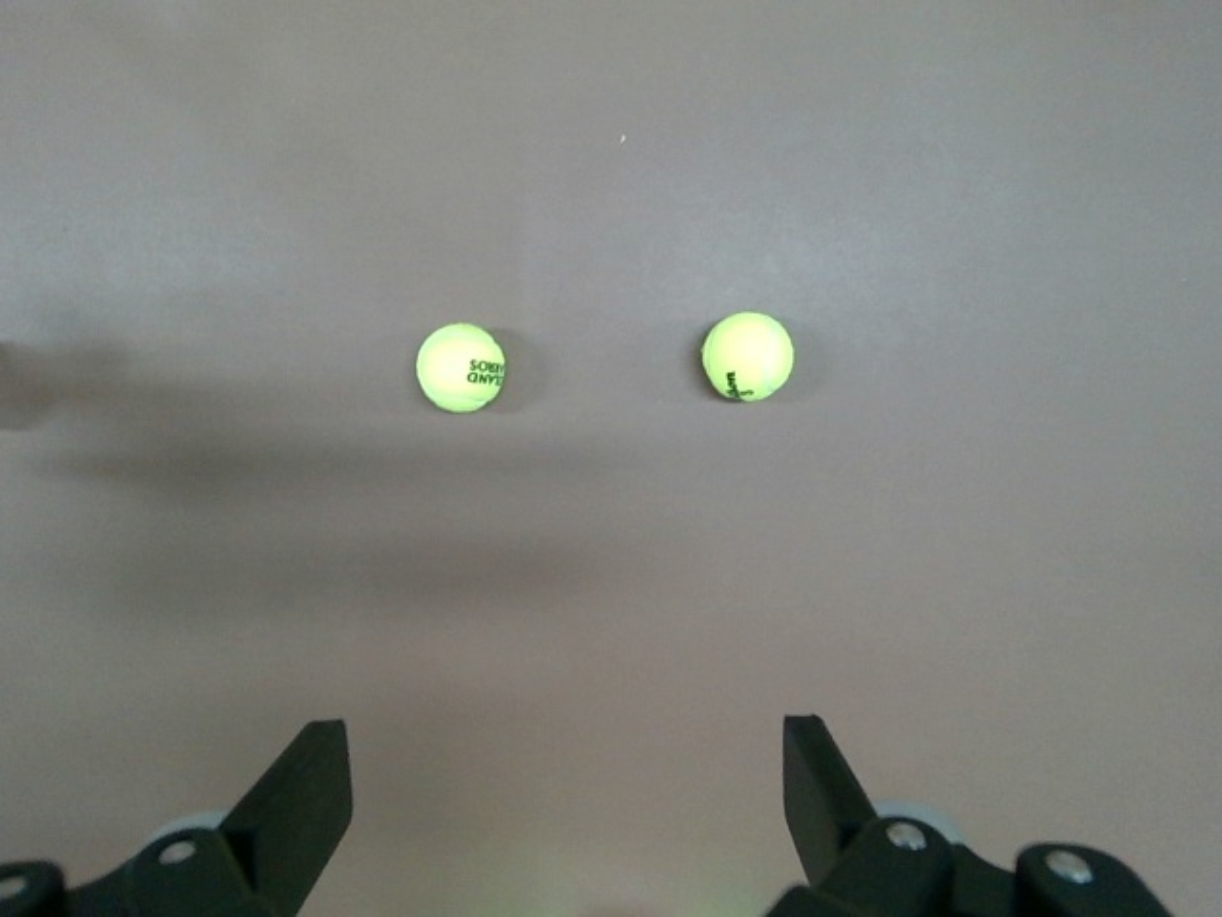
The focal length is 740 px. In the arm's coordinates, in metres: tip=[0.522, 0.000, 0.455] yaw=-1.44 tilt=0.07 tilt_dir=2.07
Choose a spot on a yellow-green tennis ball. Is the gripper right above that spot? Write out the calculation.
Yellow-green tennis ball: at (461, 363)
Spot straight below the gripper: (634, 455)
Offset right in the picture ≈ -0.124 m
Offset up in the picture ≈ 0.079 m
Picture right, in the arm's axes = (cos(yaw), sin(yaw)) = (cos(-1.44), sin(-1.44)) = (0.130, -0.991)
Picture up, in the arm's axes = (-sin(yaw), cos(yaw)) = (0.991, 0.130)
Move = offset right × picture right + offset up × picture up = -0.124 × (0.130, -0.991) + 0.079 × (0.991, 0.130) = (0.062, 0.133) m
Goal = tip + move = (0.522, 0.000) + (0.062, 0.133) = (0.584, 0.133) m
Distance to move = √(0.062² + 0.133²) = 0.147 m
Lined up (within 0.02 m)? 0.147 ≥ 0.02, so no
